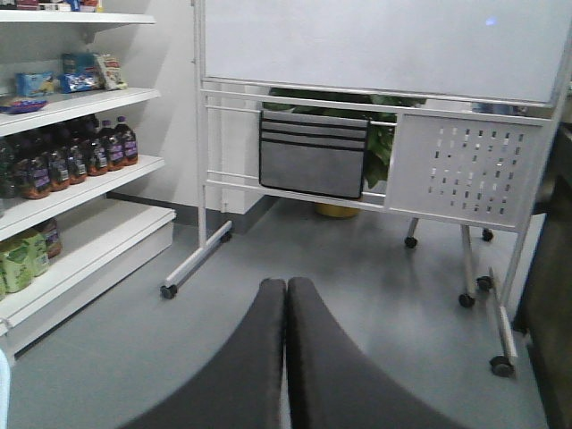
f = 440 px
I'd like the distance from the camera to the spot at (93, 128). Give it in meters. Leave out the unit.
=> 1.73
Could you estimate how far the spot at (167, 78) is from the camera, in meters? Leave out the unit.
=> 2.06
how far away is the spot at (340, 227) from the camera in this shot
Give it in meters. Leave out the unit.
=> 2.36
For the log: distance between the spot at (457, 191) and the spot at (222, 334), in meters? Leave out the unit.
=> 0.94
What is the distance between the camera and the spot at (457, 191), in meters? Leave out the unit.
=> 1.50
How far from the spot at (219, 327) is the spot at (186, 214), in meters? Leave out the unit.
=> 0.88
